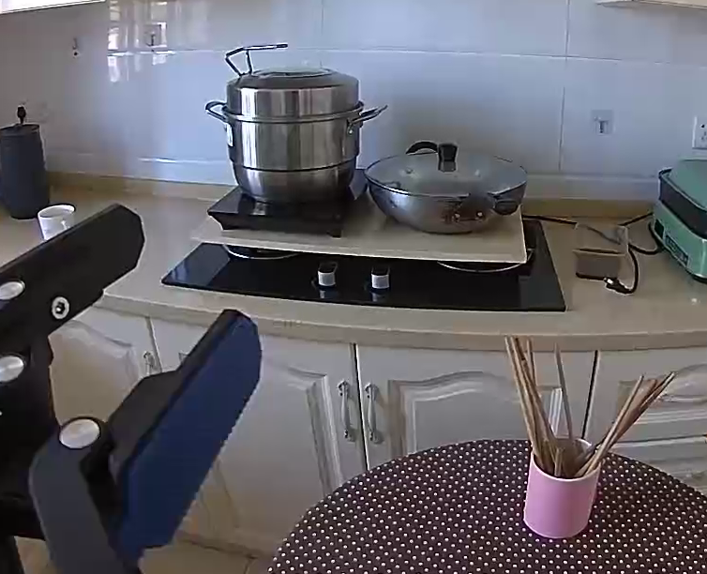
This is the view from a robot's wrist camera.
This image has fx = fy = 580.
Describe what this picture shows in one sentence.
A kitchen counter holds a steel steamer pot and a lidded pan above a black cooktop, with a pink cup of wooden sticks on a polka-dot table in front and a black and blue gripper at the left.
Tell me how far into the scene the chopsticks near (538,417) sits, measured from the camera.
64.9 centimeters
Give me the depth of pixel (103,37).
146.8 centimeters
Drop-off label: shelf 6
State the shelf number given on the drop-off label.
The drop-off label gives shelf 6.
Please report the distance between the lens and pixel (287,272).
114.9 centimeters
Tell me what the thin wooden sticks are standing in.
In a pink cup.
